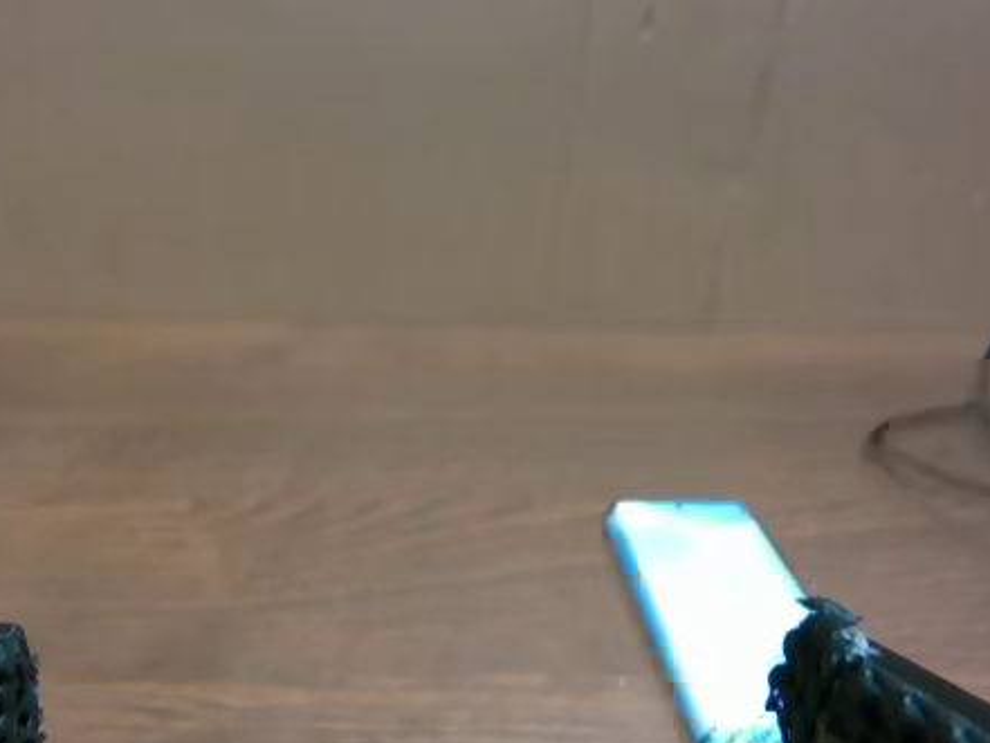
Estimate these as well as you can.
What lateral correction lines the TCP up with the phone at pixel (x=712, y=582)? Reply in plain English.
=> The lateral offset of the phone at pixel (x=712, y=582) from the gripper fingertips is 15.5 centimetres right.
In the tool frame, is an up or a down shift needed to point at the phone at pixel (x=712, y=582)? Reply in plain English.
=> In gripper coordinates, pointing straight at the phone at pixel (x=712, y=582) requires the gripper to move down.
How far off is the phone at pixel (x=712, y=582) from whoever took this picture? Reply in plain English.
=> The camera is separated from the phone at pixel (x=712, y=582) by 34.6 centimetres.
